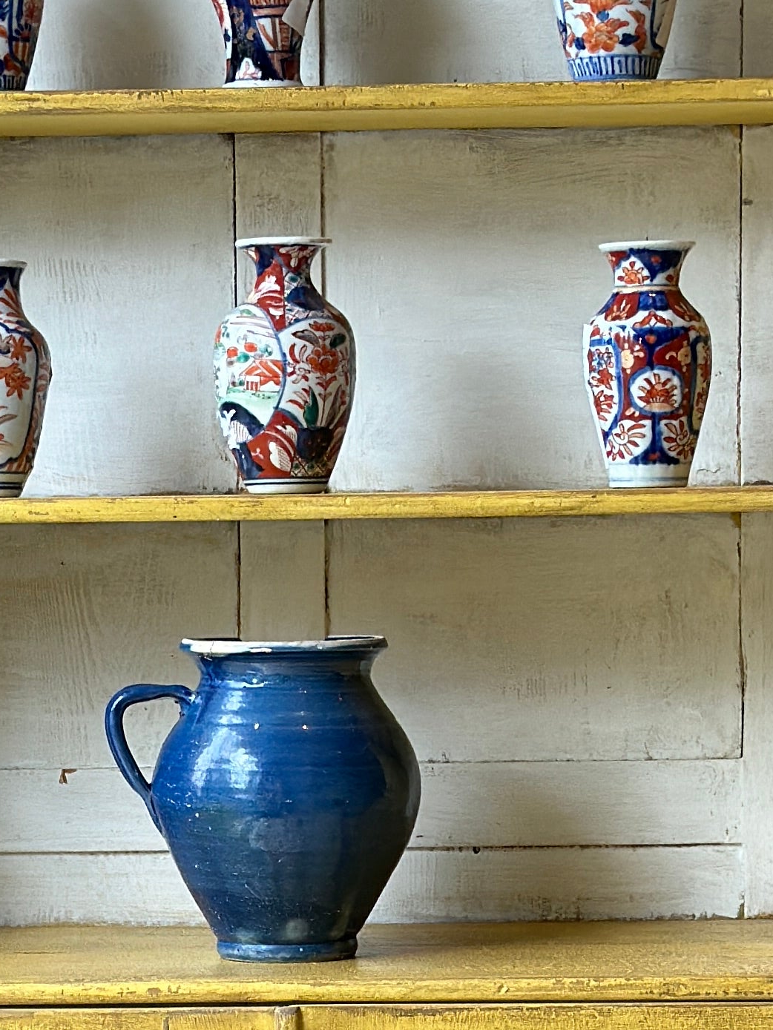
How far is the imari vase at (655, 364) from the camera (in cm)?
194.0
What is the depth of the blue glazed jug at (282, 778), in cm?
188.0
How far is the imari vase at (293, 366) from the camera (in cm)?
194.3
